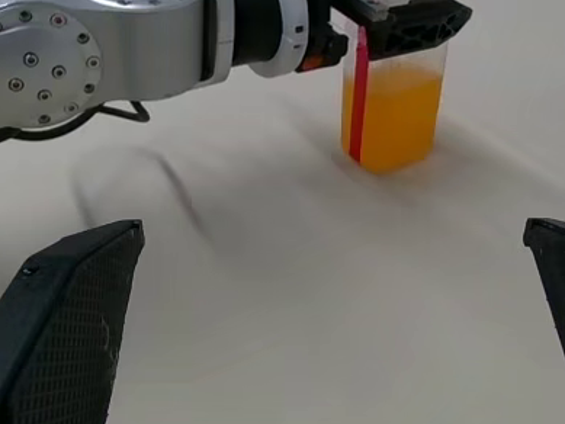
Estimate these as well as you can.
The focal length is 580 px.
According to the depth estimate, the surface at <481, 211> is 34.8 cm from the camera.
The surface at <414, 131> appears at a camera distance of 36.8 cm.
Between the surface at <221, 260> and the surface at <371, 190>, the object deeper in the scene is the surface at <371, 190>.
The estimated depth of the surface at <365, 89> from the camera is 33.5 cm.
